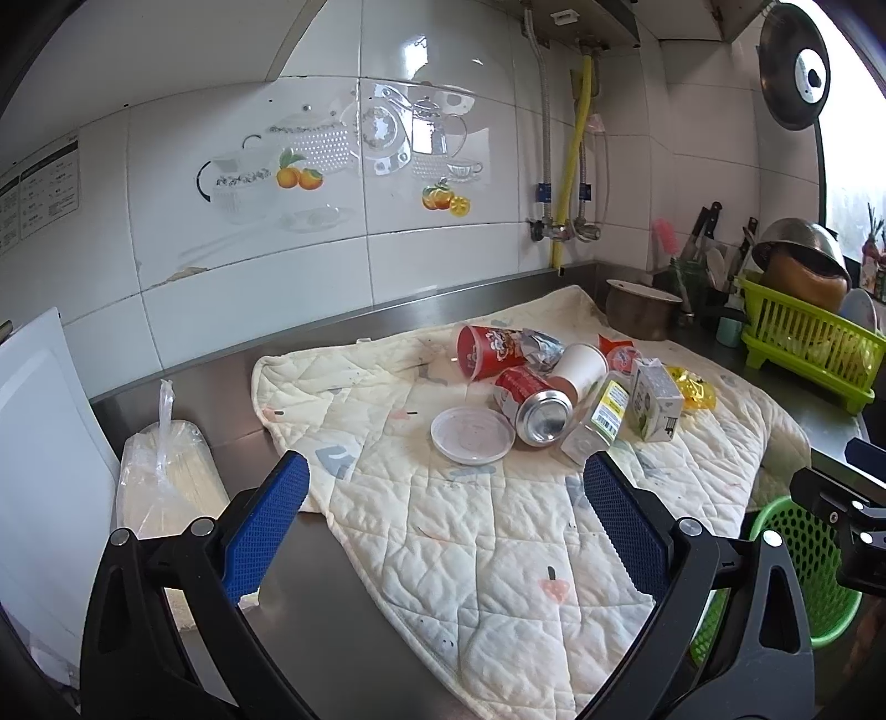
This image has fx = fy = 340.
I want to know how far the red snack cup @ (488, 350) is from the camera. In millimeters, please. 478 millimeters
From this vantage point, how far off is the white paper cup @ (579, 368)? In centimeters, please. 42.7 centimeters
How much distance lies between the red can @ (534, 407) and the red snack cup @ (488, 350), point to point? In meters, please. 0.160 meters
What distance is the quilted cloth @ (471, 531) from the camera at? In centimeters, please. 27.3 centimeters
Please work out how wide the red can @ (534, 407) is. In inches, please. 2.3 inches
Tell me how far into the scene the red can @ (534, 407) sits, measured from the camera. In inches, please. 13.1 inches
